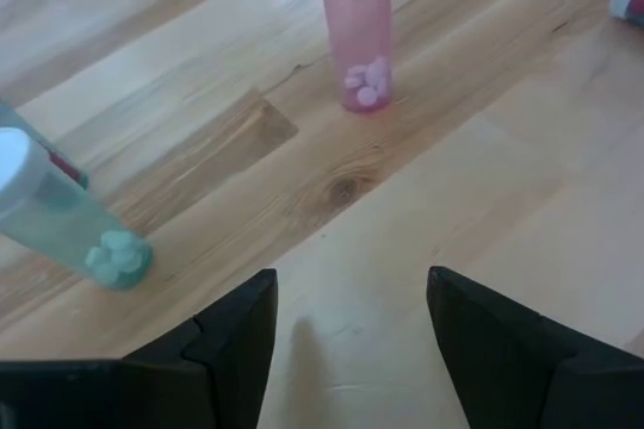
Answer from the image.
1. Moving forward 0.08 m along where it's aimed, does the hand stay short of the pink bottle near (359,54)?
No
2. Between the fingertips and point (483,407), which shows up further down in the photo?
Point (483,407)
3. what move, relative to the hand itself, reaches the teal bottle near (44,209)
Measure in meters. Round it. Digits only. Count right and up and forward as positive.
(-0.08, 0.02, 0.00)
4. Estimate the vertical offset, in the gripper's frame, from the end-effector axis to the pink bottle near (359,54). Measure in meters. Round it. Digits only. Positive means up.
0.06
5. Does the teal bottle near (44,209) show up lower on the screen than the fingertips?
No
